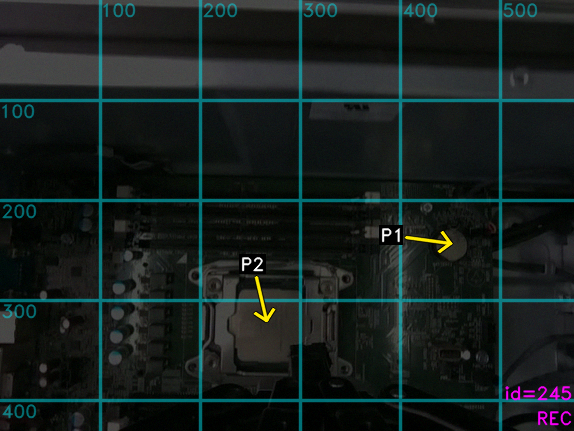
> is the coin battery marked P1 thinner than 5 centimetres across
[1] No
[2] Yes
[2]
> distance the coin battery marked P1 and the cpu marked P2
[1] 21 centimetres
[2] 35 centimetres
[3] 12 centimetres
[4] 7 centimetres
[3]
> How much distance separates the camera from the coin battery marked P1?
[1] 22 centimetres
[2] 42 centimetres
[1]
